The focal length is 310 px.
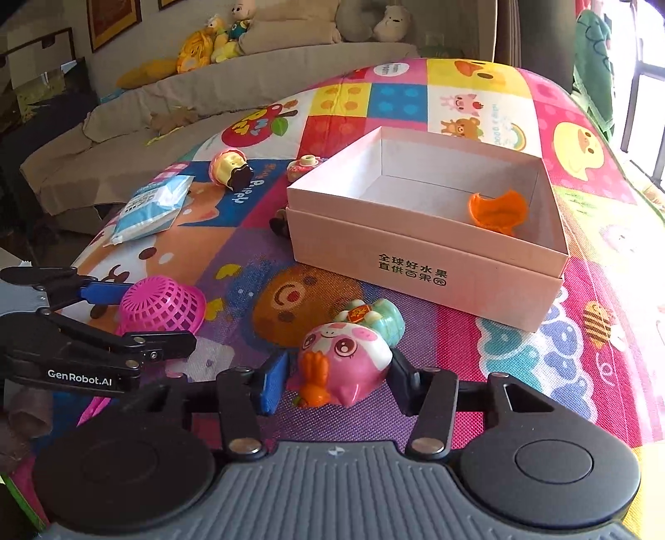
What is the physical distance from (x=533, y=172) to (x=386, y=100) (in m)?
0.295

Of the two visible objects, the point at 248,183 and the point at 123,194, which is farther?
the point at 123,194

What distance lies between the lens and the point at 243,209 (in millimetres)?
346

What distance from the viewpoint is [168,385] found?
3.07 inches

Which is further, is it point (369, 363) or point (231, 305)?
point (231, 305)

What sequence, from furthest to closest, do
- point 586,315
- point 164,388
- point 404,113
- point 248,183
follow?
point 404,113 → point 248,183 → point 586,315 → point 164,388

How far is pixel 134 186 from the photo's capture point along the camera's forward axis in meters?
0.924

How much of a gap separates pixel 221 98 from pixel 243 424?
157.9cm

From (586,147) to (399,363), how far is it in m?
0.577

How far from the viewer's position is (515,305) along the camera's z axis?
0.598ft

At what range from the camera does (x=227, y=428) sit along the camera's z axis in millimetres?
61

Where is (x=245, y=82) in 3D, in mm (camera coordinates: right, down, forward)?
(-414, -903, 1160)

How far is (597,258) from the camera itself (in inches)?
9.79

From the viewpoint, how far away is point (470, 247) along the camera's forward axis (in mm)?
178

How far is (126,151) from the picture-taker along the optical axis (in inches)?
43.68

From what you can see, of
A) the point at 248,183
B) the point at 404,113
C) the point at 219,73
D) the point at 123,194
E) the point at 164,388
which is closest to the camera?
the point at 164,388

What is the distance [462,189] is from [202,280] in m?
0.305

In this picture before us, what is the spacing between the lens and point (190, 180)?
36.9cm

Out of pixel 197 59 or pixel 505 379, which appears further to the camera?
pixel 197 59

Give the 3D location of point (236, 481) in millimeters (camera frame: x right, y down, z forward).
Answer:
(-18, 36, 45)

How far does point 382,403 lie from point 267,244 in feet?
0.606

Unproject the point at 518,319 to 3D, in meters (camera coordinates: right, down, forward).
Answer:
(0.127, 0.027, 0.188)

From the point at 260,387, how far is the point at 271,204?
0.290 metres
